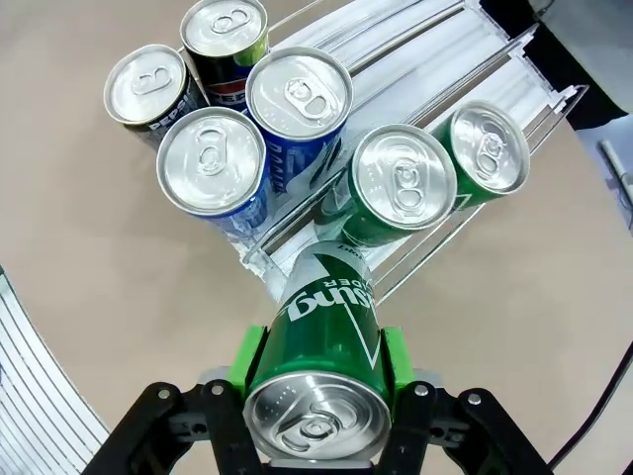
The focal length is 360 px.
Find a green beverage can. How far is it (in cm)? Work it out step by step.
Location: (324, 332)
Endpoints: (264, 348), (381, 353)
Apparent size = √((381 − 264)² + (353 − 348)²) = 117 px
Physical size ≈ 4.1 cm
Distance = focal length × physical size ÷ apparent size = 360 × 4.1 ÷ 117 = 12.6 cm
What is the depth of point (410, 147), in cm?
16.1
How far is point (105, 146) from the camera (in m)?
0.289
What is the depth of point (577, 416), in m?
0.313
